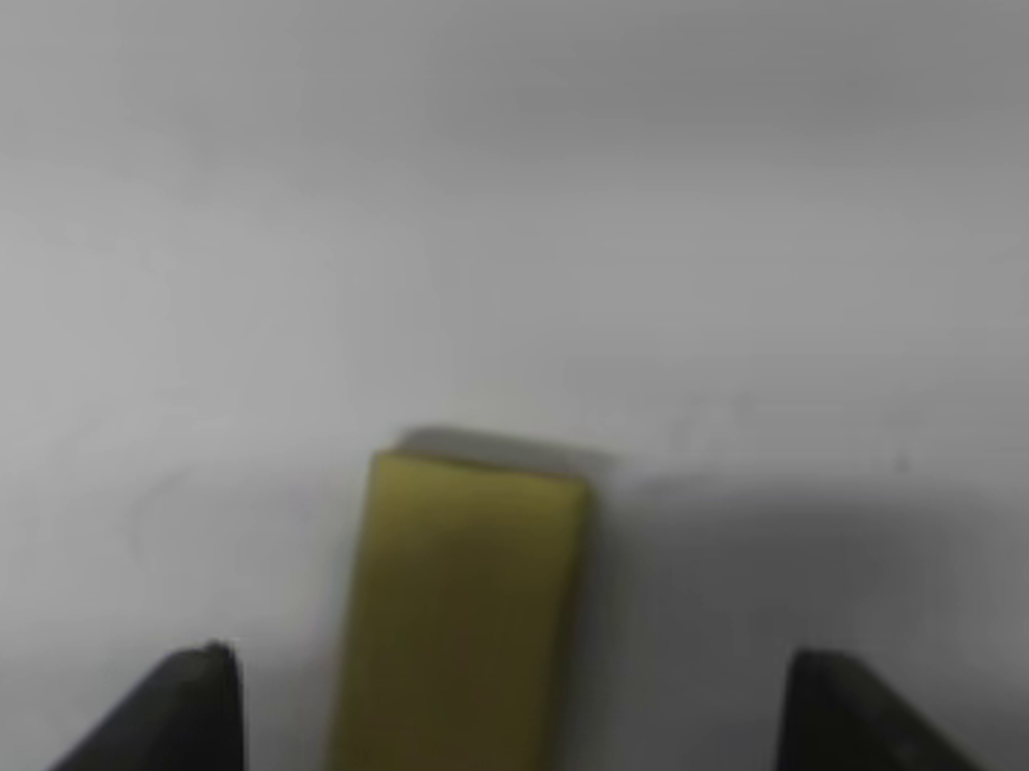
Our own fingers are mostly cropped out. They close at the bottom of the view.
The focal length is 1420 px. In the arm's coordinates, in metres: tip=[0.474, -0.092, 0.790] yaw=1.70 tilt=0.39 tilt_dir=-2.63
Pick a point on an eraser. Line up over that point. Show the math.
Eraser: at (459, 636)
Spot straight below the gripper: (517, 714)
Gap right in the picture ≈ -0.006 m
Gap up in the picture ≈ 0.007 m
Picture right, in the arm's axes = (cos(yaw), sin(yaw)) = (cos(1.70), sin(1.70)) = (-0.129, 0.992)
Picture up, in the arm's axes = (-sin(yaw), cos(yaw)) = (-0.992, -0.129)
Move = gap right · picture right + gap up · picture up = -0.006 · (-0.129, 0.992) + 0.007 · (-0.992, -0.129) = (-0.006, -0.007) m
New position = tip + move = (0.474, -0.092) + (-0.006, -0.007) = (0.468, -0.099) m
Length of the move = √((-0.006)² + (-0.007)²) = 0.009 m
Lined up before the move (within 0.02 m)? 0.009 < 0.02, so yes
